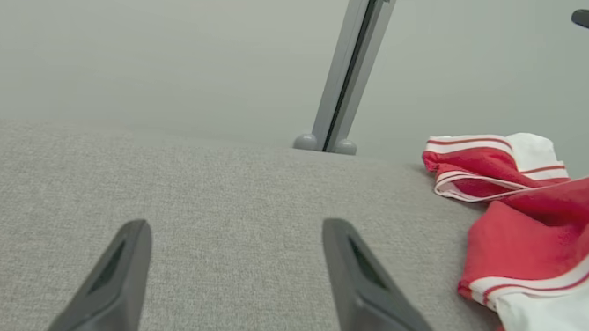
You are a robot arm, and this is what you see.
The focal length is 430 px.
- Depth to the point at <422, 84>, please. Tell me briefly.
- The distance between the lens and the point at <422, 84> is 75.1 centimetres.
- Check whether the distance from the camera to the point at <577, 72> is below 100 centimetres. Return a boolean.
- True
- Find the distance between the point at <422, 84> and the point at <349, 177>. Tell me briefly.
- The distance separating the point at <422, 84> and the point at <349, 177> is roughly 42.1 centimetres.
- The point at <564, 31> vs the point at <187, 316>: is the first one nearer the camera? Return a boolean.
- False
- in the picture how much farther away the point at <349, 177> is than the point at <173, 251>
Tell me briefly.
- In this image, the point at <349, 177> is behind the point at <173, 251> by roughly 14.9 centimetres.
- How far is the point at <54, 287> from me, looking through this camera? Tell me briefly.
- Along the camera's viewing axis, the point at <54, 287> is 19.8 centimetres out.
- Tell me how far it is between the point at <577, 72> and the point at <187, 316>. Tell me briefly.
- Going straight from the point at <577, 72> to the point at <187, 316> covers 81.5 centimetres.
